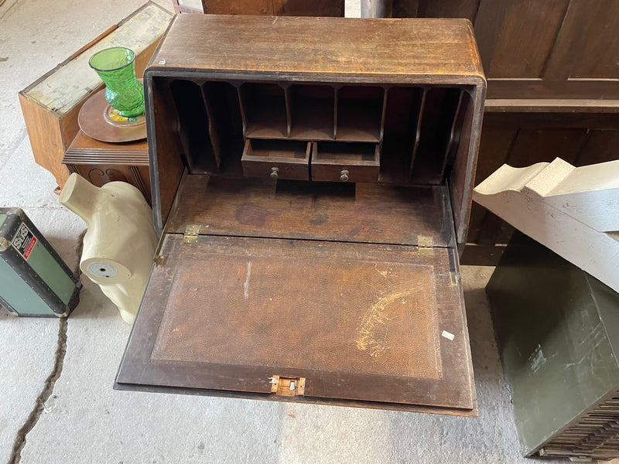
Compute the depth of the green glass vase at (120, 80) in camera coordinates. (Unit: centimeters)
Looks like 144.6 cm.
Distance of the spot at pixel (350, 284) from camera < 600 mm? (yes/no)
No.
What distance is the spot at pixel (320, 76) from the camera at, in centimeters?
The depth is 104.0 cm.
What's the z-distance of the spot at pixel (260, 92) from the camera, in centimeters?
Around 123.0 cm.
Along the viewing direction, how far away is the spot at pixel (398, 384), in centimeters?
About 101.4 cm from the camera.
